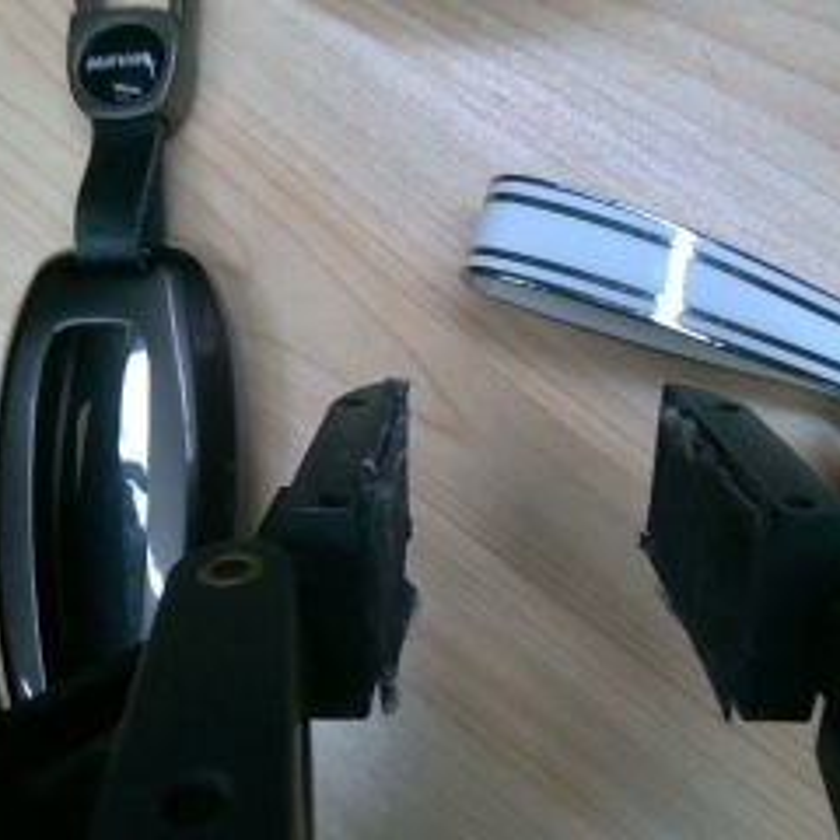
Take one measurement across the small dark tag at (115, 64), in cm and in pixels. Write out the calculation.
Physical size ~ 1.4 cm
Endpoints: (82, 64), (162, 64)
Apparent size = 162 - 82 = 80 px
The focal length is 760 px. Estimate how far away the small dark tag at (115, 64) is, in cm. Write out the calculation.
Depth = focal length * physical size / apparent size = 760 * 1.4 / 80 = 13.3 cm
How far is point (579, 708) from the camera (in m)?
0.132
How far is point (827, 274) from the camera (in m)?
0.136
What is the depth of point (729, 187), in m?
0.137
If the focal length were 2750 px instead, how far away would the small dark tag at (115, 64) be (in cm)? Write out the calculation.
Depth = focal length * physical size / apparent size = 2750 * 1.4 / 80 = 48.1 cm
